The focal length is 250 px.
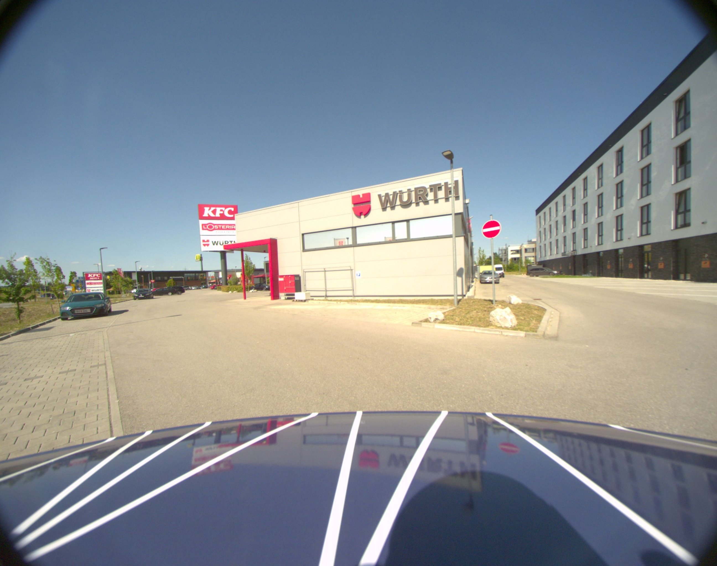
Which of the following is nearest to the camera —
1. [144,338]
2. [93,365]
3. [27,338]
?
[93,365]

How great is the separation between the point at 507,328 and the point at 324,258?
1237cm

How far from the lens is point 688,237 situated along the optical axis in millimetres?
16464

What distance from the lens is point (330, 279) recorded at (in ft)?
53.5

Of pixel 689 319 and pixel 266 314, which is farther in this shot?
pixel 266 314

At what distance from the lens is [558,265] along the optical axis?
42672 mm

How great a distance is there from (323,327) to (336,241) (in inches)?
1073

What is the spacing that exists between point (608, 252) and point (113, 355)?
126ft

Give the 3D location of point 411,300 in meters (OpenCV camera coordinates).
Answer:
(2.69, 0.78, 13.08)

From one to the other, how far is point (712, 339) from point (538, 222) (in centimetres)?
6200

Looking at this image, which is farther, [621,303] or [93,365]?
[621,303]

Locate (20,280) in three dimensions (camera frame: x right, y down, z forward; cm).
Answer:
(-2654, -38, 1970)

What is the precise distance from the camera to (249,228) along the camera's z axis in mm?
18982

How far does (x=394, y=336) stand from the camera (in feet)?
20.8

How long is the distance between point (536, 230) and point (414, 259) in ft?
191

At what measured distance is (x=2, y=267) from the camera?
19.1 metres

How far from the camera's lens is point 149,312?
52.3ft

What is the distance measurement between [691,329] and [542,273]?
39.6 metres

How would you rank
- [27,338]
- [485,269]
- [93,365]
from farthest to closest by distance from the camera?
1. [485,269]
2. [27,338]
3. [93,365]

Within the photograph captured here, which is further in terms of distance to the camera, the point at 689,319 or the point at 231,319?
the point at 231,319

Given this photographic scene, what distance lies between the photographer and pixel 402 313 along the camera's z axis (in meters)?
9.65

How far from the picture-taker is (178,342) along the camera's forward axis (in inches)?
288

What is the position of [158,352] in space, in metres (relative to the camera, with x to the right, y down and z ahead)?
(-5.08, 1.69, 6.36)
